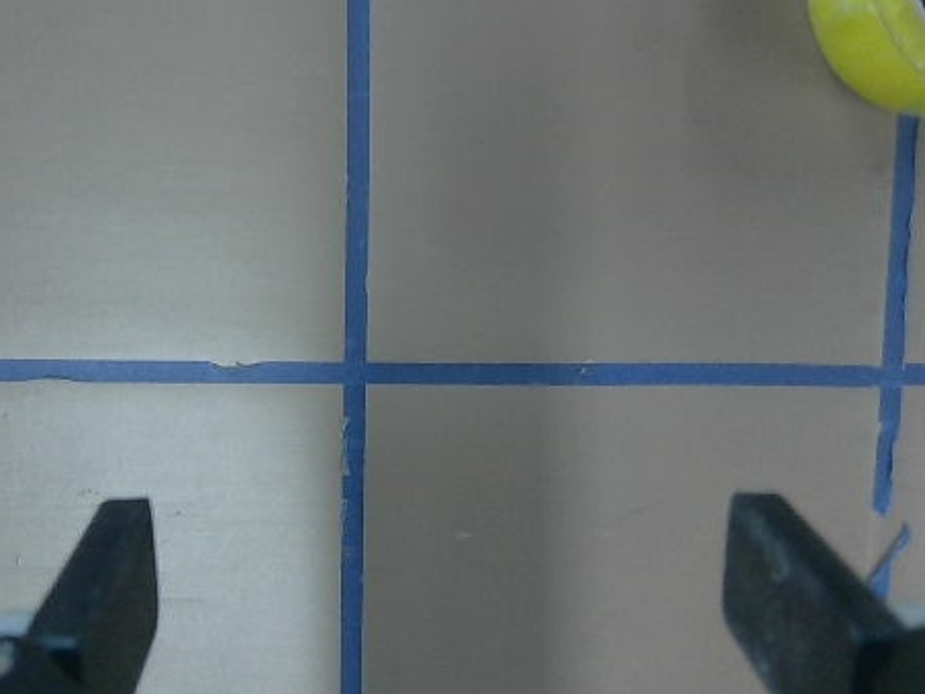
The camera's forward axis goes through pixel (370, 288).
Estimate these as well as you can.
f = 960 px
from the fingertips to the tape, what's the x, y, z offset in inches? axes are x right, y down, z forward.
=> (7.3, -5.3, 8.3)
